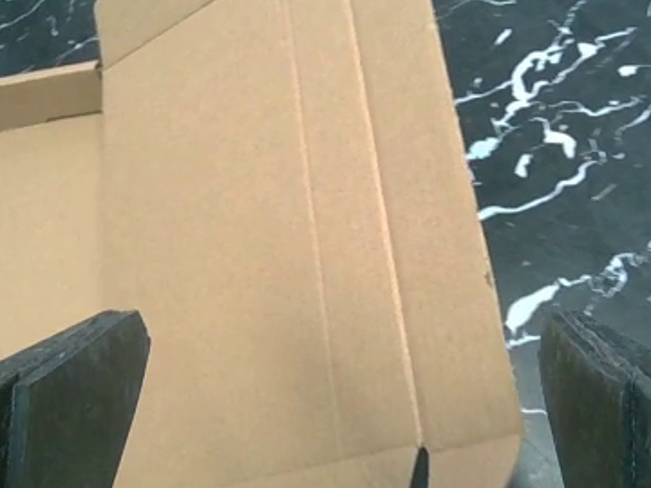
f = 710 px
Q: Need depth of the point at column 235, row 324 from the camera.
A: 24.5 centimeters
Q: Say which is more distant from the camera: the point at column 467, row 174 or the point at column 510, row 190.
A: The point at column 510, row 190
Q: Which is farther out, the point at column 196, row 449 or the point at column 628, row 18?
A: The point at column 628, row 18
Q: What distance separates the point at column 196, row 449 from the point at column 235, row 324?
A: 4.3 centimeters
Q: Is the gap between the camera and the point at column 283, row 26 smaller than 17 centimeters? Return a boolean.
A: False
